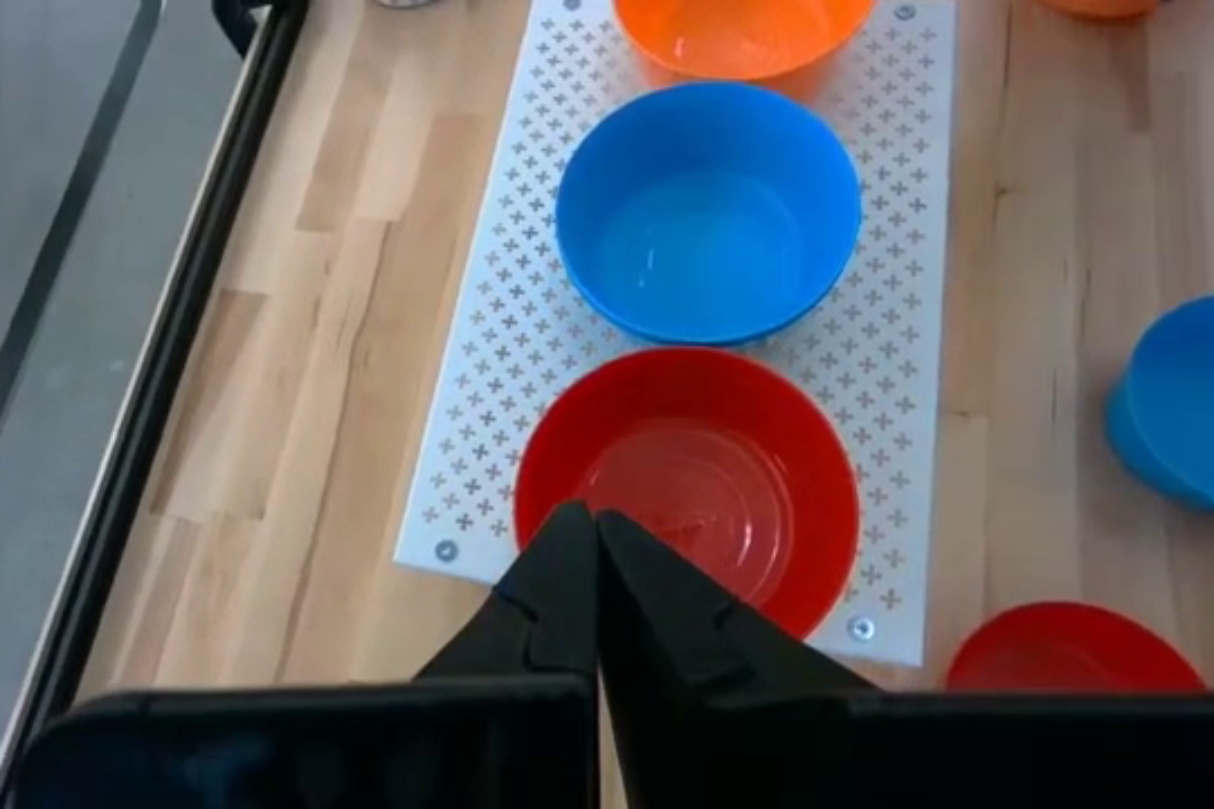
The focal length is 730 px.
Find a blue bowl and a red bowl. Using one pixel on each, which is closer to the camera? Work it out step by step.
Blue bowl: pixel (711, 212), depth ≈ 33.2 cm
Red bowl: pixel (680, 439), depth ≈ 29.2 cm
Comparison: 29.2 < 33.2
Answer: red bowl
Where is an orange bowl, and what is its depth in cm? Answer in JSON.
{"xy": [745, 41], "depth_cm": 36.0}
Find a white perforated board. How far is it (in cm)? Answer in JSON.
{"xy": [531, 338], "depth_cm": 34.1}
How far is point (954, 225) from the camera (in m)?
0.460
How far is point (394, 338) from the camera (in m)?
0.507
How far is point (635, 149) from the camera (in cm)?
32.3
